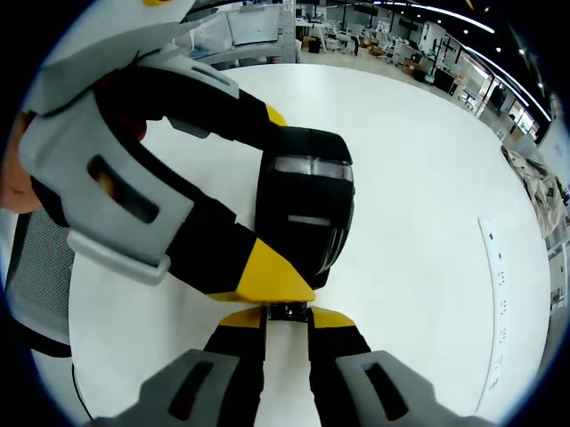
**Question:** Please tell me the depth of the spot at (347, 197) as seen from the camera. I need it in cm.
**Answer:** 7.1 cm

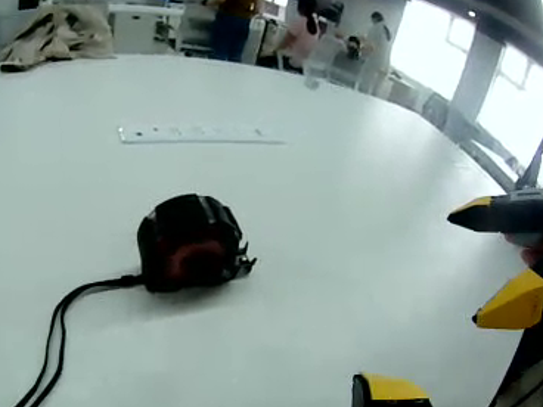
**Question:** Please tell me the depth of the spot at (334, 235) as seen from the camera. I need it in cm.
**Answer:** 42.8 cm

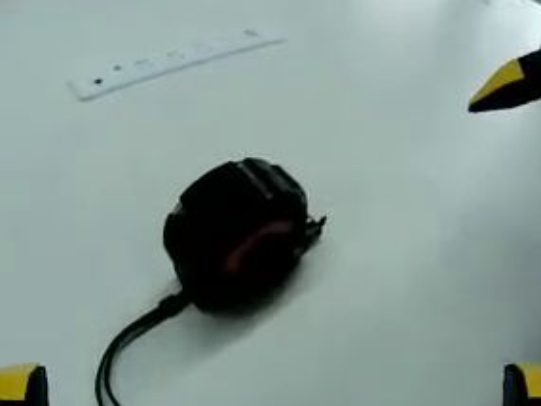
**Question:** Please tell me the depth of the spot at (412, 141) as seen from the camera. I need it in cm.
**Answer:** 40.9 cm

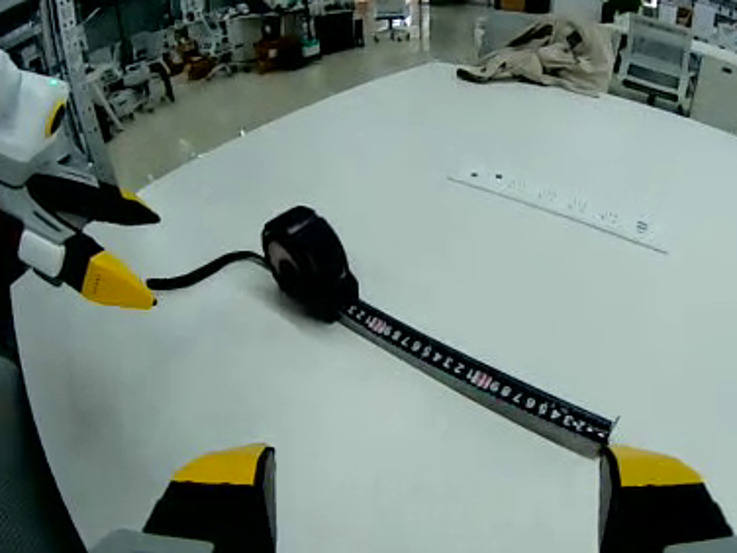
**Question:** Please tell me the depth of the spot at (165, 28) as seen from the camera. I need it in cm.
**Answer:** 432.2 cm

